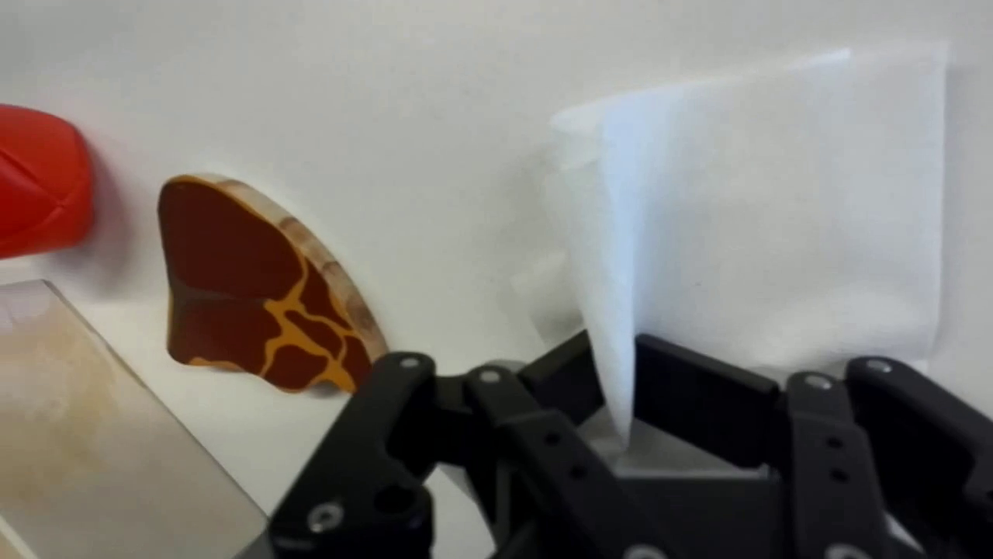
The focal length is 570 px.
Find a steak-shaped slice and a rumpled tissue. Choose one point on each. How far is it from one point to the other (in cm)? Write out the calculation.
Steak-shaped slice: at (232, 272), depth ≈ 17.8 cm
Rumpled tissue: at (775, 203), depth ≈ 13.4 cm
Gap in the image plane ≈ 14.9 cm
Depth gap = 17.8 - 13.4 = 4.4 cm
Straight-line distance = √(gap in the image plane² + depth gap²) = √(14.9² + 4.4²) = 15.5 cm
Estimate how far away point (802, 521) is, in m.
0.074
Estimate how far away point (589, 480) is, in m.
0.085
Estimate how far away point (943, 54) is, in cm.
11.9
